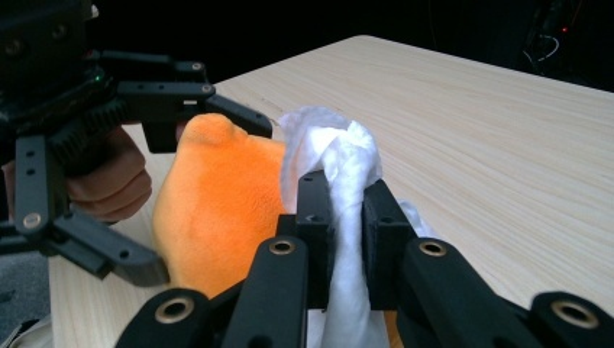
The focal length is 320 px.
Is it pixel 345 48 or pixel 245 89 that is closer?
pixel 245 89

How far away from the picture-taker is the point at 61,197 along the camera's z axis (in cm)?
13.2

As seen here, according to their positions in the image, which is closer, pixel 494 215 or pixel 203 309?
pixel 203 309

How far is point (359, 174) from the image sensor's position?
9.5cm

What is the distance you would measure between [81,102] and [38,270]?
4.420 feet

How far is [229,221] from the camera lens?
0.10 meters

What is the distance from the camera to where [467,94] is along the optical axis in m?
0.41

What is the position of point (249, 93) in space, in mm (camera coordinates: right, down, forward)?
(-89, -125, 491)

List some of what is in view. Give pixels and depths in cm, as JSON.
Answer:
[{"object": "white tissue", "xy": [341, 174], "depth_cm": 9.6}]

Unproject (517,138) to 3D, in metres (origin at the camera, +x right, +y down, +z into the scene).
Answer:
(0.222, -0.037, 0.329)

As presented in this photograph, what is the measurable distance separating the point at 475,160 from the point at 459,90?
15.8 centimetres

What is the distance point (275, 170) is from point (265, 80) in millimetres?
436

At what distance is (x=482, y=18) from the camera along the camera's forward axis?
1344mm

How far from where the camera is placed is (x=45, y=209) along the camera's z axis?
0.12 m

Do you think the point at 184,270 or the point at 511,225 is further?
the point at 511,225

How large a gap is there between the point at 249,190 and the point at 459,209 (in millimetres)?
211

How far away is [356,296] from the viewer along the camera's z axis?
0.252 feet

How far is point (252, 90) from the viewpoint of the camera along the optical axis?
19.69 inches
